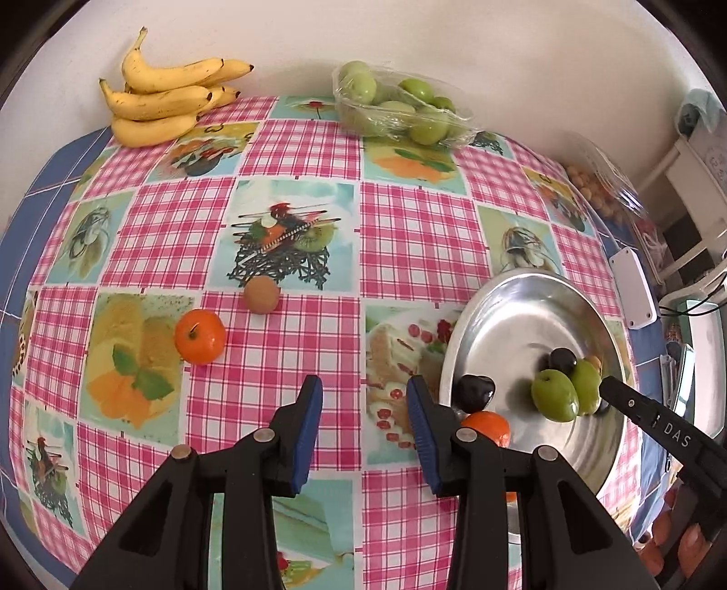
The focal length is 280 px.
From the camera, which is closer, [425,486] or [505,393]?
[425,486]

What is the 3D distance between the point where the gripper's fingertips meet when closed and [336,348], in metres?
0.07

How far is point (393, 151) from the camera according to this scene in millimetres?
284

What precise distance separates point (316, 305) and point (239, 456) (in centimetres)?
14.8

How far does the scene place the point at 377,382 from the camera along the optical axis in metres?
0.19

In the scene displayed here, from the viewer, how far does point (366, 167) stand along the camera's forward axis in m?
0.26

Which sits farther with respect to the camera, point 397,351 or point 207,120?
point 207,120

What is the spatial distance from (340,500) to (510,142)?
53.0 cm

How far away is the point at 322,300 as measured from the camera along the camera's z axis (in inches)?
8.10

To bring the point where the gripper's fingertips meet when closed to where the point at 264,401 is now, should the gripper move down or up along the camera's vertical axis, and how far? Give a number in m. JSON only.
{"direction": "down", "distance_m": 0.026}

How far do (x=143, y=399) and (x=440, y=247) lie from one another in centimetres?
28.0

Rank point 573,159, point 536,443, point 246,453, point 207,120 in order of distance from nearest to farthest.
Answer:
point 246,453, point 536,443, point 207,120, point 573,159

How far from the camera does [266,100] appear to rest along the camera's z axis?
12.00 inches

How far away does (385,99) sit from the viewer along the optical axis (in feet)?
0.86

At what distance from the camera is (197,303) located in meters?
0.19

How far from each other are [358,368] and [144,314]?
0.590 ft

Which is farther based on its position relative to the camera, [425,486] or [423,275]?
[423,275]

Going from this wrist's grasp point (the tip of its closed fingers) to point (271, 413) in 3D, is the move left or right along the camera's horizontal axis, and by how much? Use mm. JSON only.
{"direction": "left", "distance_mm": 60}

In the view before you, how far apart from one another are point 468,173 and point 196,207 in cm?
30.5

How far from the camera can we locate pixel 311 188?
0.24 m

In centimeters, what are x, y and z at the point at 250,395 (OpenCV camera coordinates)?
(-7.6, 5.7, 17.3)

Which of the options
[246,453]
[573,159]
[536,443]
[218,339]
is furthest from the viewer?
[573,159]

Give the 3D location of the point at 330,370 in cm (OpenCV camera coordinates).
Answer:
(-2.2, 4.0, 18.8)

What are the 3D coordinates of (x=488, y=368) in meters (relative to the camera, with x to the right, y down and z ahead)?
(0.102, 0.046, 0.206)

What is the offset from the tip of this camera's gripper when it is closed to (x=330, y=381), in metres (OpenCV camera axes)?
(-0.022, 0.013, 0.055)

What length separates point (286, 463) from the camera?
0.07 m

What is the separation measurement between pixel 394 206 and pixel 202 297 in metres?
0.19
